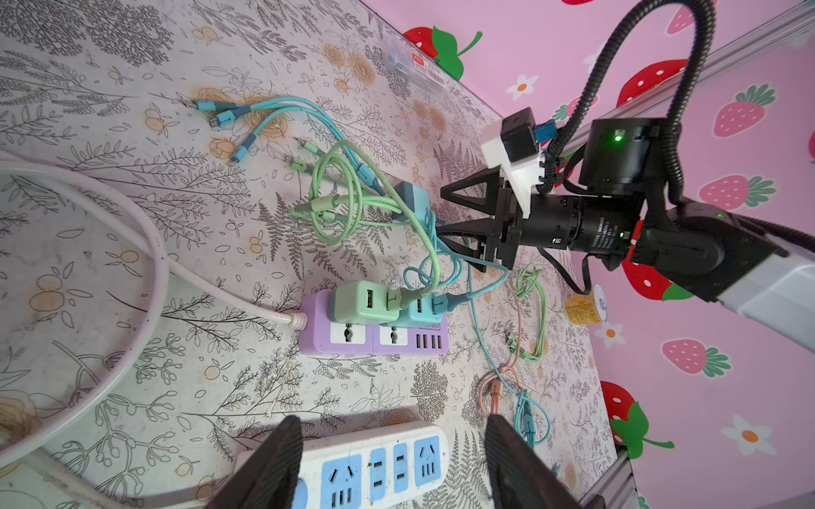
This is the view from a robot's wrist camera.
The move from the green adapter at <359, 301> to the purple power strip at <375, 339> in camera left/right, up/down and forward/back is 0.007 meters to the right, 0.038 meters down and 0.054 meters forward.
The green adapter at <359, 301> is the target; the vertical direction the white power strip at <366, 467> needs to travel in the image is up.
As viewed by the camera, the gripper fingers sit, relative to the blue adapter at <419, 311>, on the left.
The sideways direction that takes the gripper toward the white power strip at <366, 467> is left.
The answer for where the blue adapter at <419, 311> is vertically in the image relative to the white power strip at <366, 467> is up.
